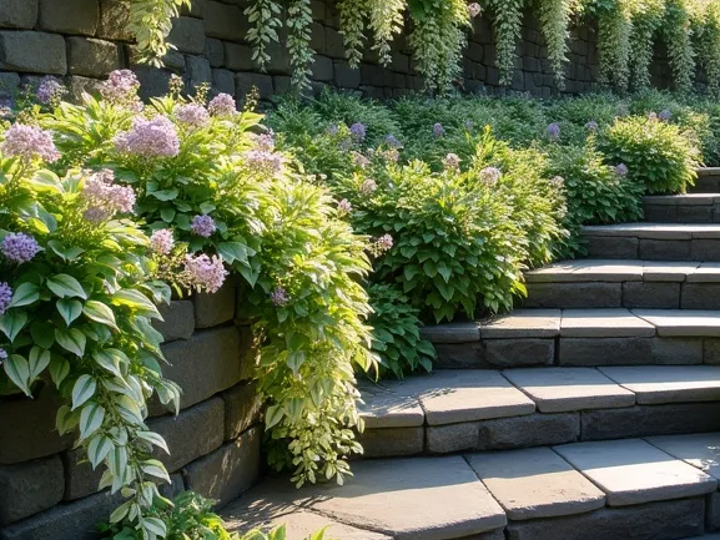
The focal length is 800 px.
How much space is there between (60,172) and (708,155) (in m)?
5.17

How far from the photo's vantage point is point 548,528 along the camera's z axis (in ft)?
8.83

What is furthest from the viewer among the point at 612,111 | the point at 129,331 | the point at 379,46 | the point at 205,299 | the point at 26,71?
the point at 612,111

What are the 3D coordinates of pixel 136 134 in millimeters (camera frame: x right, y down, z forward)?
(-624, -387, 2307)

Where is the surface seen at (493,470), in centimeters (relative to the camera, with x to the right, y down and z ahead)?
(49, 72, 295)

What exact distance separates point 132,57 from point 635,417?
283 cm

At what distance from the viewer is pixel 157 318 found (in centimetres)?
221

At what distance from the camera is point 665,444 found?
10.5ft

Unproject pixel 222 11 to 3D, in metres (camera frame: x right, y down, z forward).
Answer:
(-0.78, -1.49, 4.59)

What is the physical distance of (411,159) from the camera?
14.8 feet

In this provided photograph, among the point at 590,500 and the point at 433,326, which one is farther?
the point at 433,326

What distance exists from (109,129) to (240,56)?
2.22 m

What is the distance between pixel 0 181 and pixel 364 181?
204 centimetres

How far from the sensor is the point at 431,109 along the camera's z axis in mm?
5574

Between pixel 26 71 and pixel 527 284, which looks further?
pixel 527 284

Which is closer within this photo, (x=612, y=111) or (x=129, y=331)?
(x=129, y=331)

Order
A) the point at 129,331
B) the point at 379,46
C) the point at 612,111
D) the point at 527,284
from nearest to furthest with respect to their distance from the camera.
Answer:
the point at 129,331 → the point at 527,284 → the point at 379,46 → the point at 612,111

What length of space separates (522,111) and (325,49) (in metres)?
1.79

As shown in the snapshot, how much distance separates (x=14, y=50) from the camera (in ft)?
11.2

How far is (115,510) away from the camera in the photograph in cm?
214

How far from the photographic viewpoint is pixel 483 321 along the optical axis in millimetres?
3791

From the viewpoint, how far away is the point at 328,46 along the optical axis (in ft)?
17.4

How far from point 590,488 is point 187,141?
1792mm
